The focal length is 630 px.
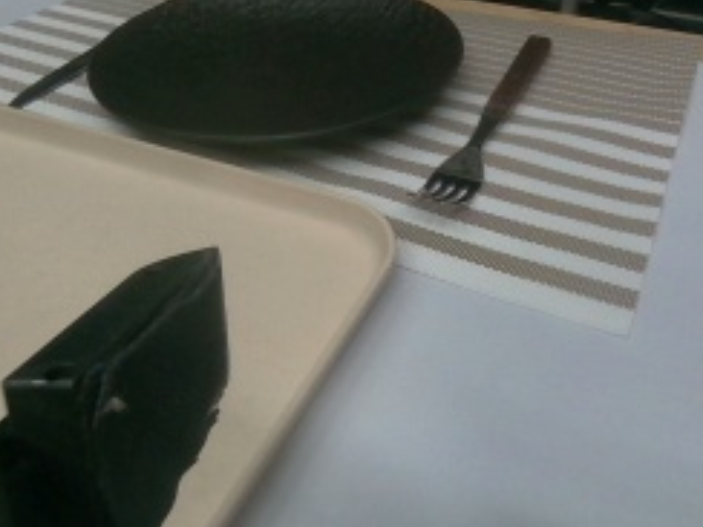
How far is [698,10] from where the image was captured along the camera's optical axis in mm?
1822

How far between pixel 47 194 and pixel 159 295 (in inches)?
9.86

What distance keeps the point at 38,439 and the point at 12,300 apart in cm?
20.8

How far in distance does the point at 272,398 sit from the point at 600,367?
0.363 feet

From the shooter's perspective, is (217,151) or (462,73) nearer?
(217,151)

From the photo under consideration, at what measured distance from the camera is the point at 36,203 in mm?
295

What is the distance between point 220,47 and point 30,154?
0.425 feet

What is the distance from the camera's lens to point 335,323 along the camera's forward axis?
9.03 inches

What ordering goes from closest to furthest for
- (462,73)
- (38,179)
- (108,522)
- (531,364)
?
1. (108,522)
2. (531,364)
3. (38,179)
4. (462,73)

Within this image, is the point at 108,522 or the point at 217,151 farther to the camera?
the point at 217,151

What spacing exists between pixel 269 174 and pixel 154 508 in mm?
242

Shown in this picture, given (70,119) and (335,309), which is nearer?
(335,309)

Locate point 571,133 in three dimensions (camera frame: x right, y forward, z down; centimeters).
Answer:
(11.5, 31.4, -6.8)

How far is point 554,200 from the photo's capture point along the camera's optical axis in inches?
10.91

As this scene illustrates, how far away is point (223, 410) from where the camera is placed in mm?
206

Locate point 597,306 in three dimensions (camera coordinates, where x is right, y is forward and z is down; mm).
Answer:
(93, 228, 16)

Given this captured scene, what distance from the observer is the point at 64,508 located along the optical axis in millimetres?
68

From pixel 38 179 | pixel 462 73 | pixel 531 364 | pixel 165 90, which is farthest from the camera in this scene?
pixel 462 73

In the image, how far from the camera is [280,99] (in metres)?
0.343

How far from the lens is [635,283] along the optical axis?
23.5 cm

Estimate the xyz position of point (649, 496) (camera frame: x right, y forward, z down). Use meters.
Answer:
(0.086, 0.172, 0.067)

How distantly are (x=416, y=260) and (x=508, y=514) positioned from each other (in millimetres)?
109

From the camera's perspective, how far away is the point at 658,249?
24.8cm
